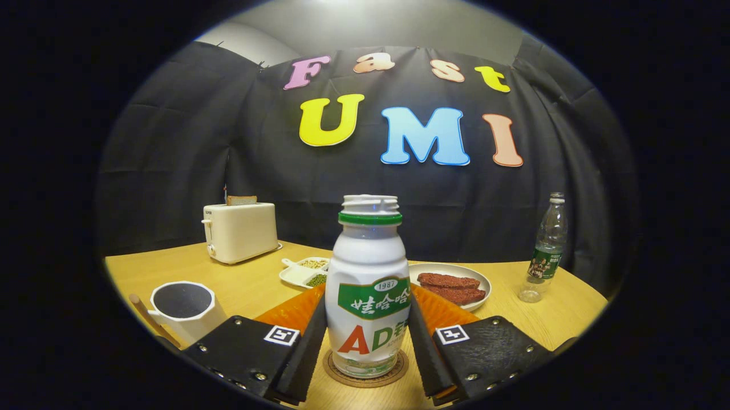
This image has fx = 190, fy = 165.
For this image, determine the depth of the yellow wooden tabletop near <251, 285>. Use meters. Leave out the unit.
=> 0.284
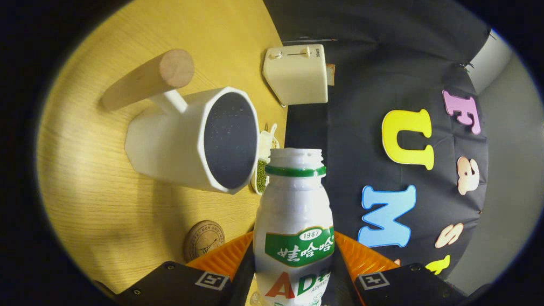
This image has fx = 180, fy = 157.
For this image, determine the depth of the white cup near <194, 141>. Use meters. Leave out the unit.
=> 0.092
